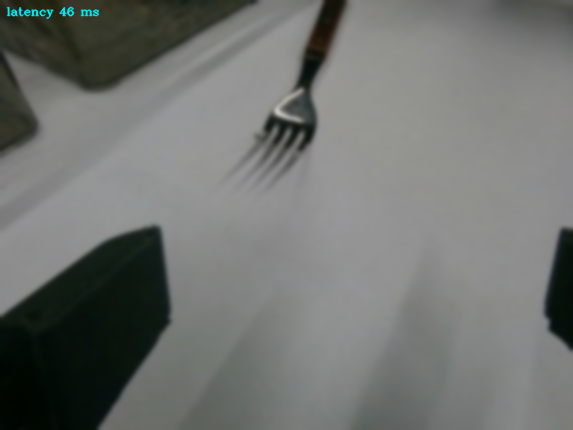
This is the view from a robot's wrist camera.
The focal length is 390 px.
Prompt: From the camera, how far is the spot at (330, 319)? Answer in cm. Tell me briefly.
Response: 13.0 centimetres, roughly.

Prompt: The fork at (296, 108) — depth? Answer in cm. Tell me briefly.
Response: Approximately 19.9 centimetres.

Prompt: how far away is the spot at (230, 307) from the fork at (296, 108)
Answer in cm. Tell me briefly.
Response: Around 11.1 centimetres, point to point.

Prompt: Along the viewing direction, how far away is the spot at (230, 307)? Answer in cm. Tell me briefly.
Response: Around 13.1 centimetres.

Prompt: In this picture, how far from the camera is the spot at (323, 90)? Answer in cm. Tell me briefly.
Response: Estimated at 21.3 centimetres.

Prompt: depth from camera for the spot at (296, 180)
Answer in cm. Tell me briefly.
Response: Depth: 16.9 centimetres.

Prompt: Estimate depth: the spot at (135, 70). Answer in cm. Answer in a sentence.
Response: I'd estimate 20.9 centimetres.

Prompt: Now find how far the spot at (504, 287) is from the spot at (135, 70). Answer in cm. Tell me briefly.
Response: ~20.3 centimetres

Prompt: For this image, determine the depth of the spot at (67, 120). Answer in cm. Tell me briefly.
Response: Roughly 18.2 centimetres from the viewpoint.

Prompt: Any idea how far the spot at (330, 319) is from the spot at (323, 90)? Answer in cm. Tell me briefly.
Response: Roughly 13.3 centimetres in a straight line.

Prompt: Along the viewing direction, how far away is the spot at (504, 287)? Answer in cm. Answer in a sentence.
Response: I'd say 14.2 centimetres.

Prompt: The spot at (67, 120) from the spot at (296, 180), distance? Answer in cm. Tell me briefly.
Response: Around 10.7 centimetres, point to point.

